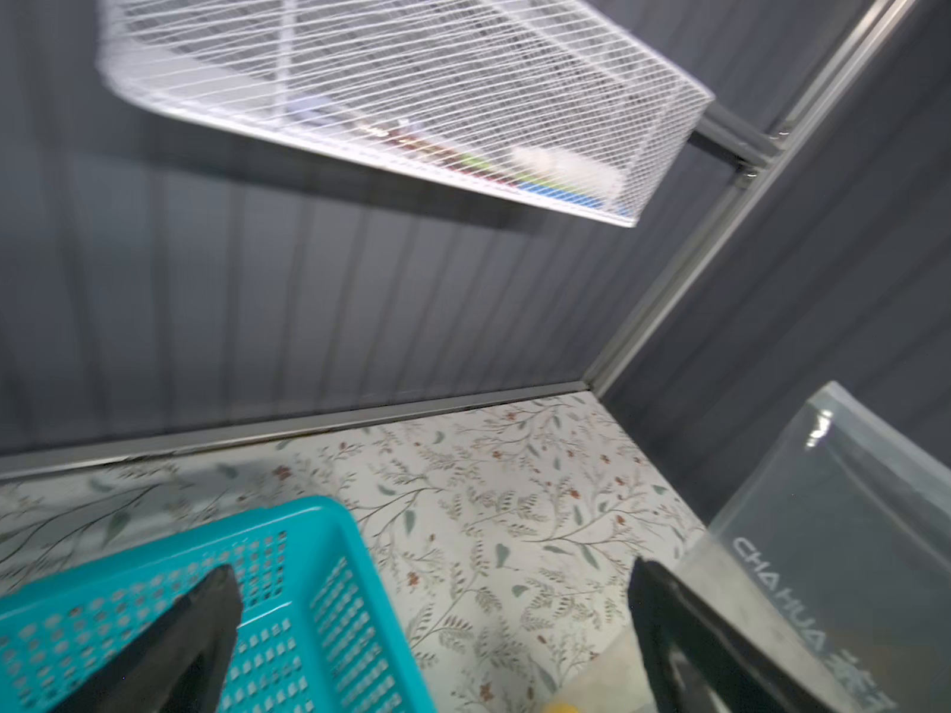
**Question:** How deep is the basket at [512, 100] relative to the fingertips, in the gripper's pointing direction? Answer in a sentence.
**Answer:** In the gripper's forward direction, the gap from the tips to the basket at [512, 100] measures 24.5 centimetres.

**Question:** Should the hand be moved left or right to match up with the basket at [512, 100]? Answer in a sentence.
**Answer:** In this image, the basket at [512, 100] sits on the gripper's right.

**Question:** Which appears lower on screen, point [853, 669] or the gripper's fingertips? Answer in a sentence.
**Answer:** Point [853, 669] is lower in the photo.

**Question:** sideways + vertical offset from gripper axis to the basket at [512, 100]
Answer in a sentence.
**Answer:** The alignment correction needed for the basket at [512, 100] in the end effector's frame is 5.5 centimetres right and 11.1 centimetres up.

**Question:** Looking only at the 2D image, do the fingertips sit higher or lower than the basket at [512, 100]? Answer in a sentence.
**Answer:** In the 2D image, the fingertips appear lower than the basket at [512, 100].

